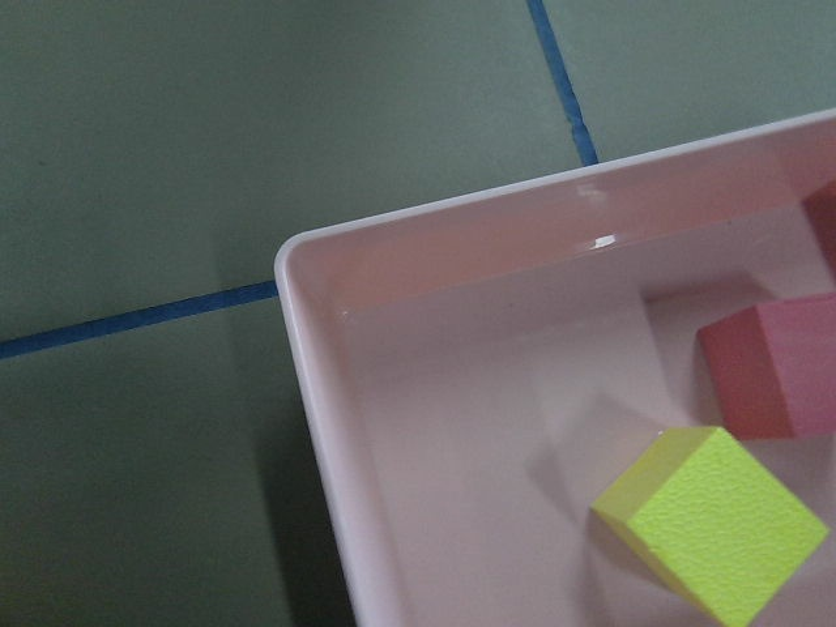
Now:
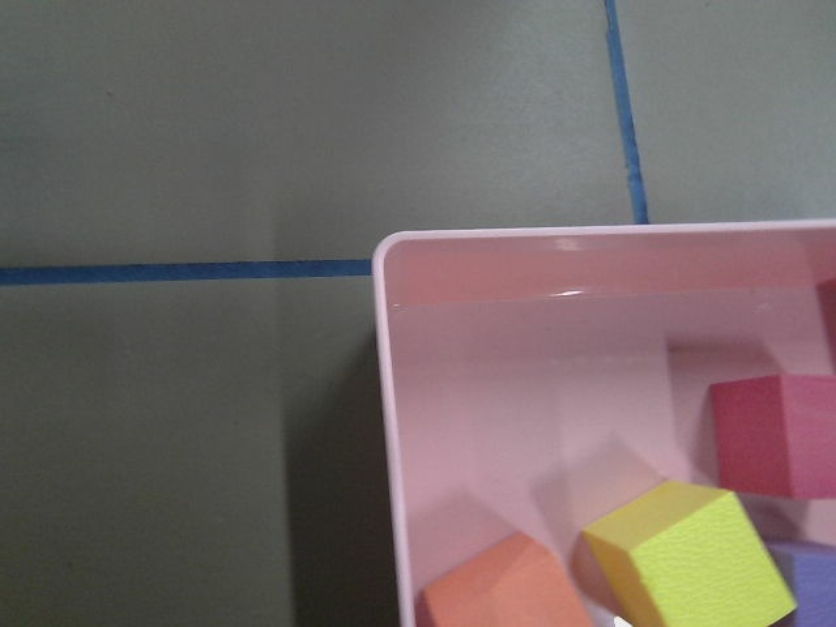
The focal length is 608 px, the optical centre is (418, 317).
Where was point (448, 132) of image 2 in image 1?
[375, 126]
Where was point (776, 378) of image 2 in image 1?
[754, 308]
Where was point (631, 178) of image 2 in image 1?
[574, 131]
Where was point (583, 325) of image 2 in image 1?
[548, 294]
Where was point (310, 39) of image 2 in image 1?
[222, 66]
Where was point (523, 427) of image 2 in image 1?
[501, 412]
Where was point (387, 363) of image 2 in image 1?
[308, 371]
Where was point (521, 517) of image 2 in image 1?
[516, 506]
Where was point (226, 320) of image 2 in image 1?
[183, 359]
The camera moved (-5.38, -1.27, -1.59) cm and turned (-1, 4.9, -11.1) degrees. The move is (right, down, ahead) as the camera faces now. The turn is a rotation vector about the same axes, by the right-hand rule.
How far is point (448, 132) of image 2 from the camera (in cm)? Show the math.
Same point in image 1: (375, 126)
Lens distortion: small
Without the rotation = (375, 126) rotated by (1, -4.9, 11.1) degrees = (362, 103)
Parallax in x = 362 - 448 = -86 px
Pixels from centre = 362 - 418 = -56 px
Depth = (focal length * move right - pixels from centre * move ahead) / parallax = (608 * (-5.38) - (-56) * (-1.59)) / (-86) = (-3271.04 - 89.04) / (-86) = -3360.08 / (-86) = 39.1 cm
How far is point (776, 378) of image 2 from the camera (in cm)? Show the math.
Same point in image 1: (754, 308)
Lens distortion: small
Without the rotation = (754, 308) rotated by (1, -4.9, 11.1) degrees = (686, 355)
Parallax in x = 686 - 776 = -90 px
Pixels from centre = 686 - 418 = 268 px
Depth = (focal length * move right - pixels from centre * move ahead) / parallax = (608 * (-5.38) - 268 * (-1.59)) / (-90) = (-3271.04 - (-426.12)) / (-90) = -2844.92 / (-90) = 31.6 cm
